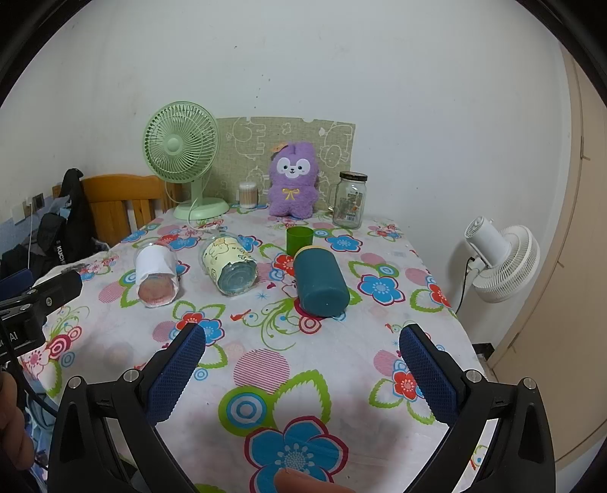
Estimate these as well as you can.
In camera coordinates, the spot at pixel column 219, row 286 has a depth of 30.5 cm.
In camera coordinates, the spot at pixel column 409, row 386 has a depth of 20.5 cm.
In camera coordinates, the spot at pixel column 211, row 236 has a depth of 49.7 cm.
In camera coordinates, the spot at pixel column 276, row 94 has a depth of 56.5 cm.
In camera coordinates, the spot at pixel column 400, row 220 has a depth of 71.7 cm.
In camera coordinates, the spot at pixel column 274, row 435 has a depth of 15.9 cm.
